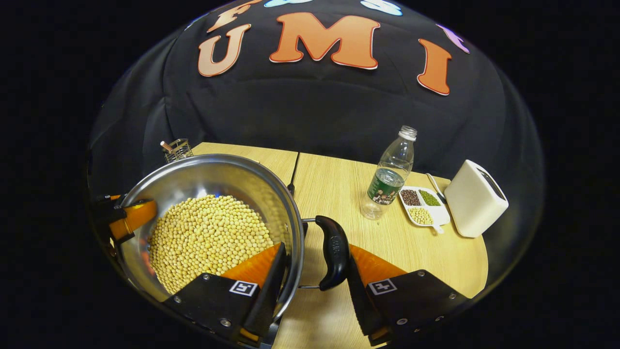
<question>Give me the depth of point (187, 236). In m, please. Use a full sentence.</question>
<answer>Point (187, 236) is at a depth of 0.155 m.</answer>
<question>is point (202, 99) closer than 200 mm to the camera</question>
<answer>no</answer>
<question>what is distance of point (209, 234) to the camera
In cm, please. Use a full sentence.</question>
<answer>The range from the camera to point (209, 234) is 16.8 cm.</answer>
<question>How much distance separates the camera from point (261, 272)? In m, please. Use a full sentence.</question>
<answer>The camera sees point (261, 272) at a depth of 0.085 m.</answer>
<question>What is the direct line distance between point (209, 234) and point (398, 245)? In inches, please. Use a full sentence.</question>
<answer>The vector from point (209, 234) to point (398, 245) has a length of 13.7 in.</answer>
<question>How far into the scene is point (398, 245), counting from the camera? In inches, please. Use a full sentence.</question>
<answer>From where the picture was taken, point (398, 245) is about 10.2 in away.</answer>
